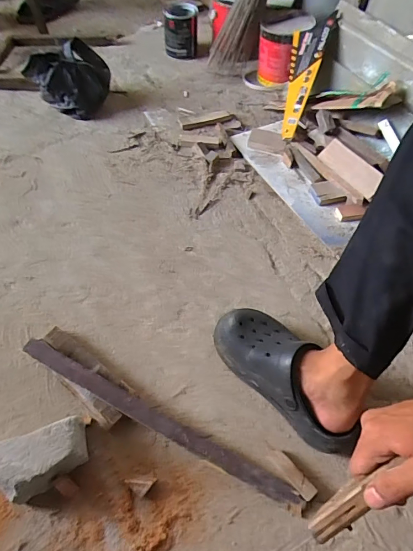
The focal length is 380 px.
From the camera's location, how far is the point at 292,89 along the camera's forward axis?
0.985m

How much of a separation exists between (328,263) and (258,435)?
1.253ft

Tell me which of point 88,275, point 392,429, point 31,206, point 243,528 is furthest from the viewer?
point 31,206

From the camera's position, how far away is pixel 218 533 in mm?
532

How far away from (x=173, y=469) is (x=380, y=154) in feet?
2.580

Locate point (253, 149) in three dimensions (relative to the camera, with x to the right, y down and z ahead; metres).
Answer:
(0.121, -0.323, 0.962)

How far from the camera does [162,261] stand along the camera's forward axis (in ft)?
2.588

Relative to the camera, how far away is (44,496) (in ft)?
1.819

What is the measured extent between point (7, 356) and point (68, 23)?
1301 mm

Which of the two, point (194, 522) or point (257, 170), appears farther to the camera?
point (257, 170)

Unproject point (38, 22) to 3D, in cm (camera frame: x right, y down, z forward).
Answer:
(-57.4, -86.7, 128.8)

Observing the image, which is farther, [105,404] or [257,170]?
[257,170]

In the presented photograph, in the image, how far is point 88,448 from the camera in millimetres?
585

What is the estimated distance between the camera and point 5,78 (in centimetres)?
112.1

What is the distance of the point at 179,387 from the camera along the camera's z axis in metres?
0.646

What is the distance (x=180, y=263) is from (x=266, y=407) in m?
0.330

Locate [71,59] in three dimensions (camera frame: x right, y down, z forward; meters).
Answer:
(-0.350, -0.559, 0.975)

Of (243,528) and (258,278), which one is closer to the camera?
(243,528)

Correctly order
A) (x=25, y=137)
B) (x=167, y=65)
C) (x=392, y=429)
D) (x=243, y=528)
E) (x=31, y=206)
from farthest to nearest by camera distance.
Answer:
(x=167, y=65) > (x=25, y=137) > (x=31, y=206) > (x=243, y=528) > (x=392, y=429)

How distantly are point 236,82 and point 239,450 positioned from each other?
1.051m

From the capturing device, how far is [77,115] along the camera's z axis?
1.028 metres

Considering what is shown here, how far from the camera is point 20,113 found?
104.6cm

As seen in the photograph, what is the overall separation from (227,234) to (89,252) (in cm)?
29.9
